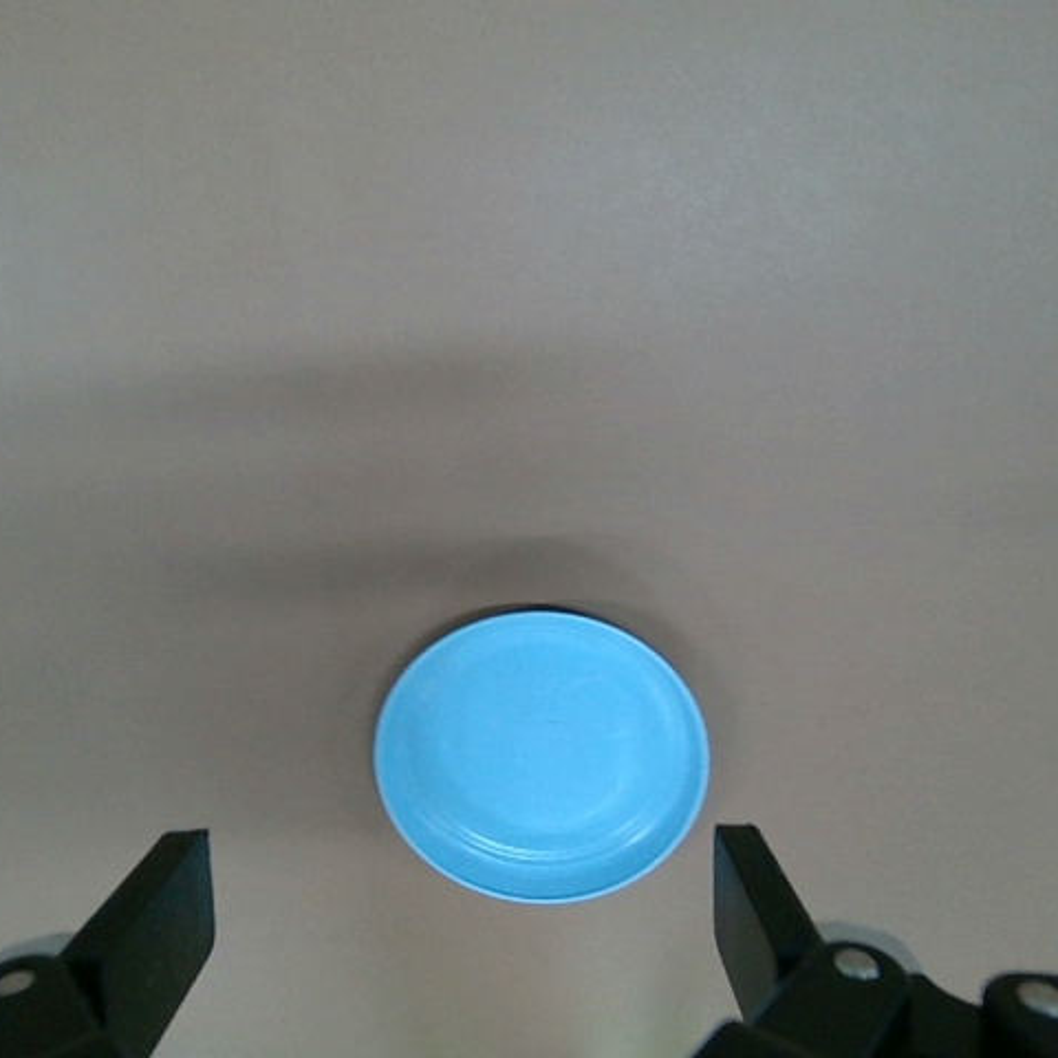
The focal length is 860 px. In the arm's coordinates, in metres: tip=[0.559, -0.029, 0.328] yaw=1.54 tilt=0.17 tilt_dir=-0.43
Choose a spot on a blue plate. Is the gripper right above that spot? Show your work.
Blue plate: pixel (541, 761)
Going straight down, the gripper lands at: (532, 478)
Gap right in the image ≈ 0.005 m
Gap up in the image ≈ -0.179 m
Image right, in the arm's axes = (cos(yaw), sin(yaw)) = (cos(1.54), sin(1.54)) = (0.031, 1.000)
Image up, in the arm's axes = (-sin(yaw), cos(yaw)) = (-1.000, 0.031)
Move = gap right × image right + gap up × image up = 0.005 × (0.031, 1.000) + (-0.179) × (-1.000, 0.031) = (0.179, -0.001) m
Target = tip + move = (0.559, -0.029) + (0.179, -0.001) = (0.738, -0.030) m
Distance to move = √(0.179² + (-0.001)²) = 0.179 m
Lined up (within 0.02 m)? 0.179 ≥ 0.02, so no
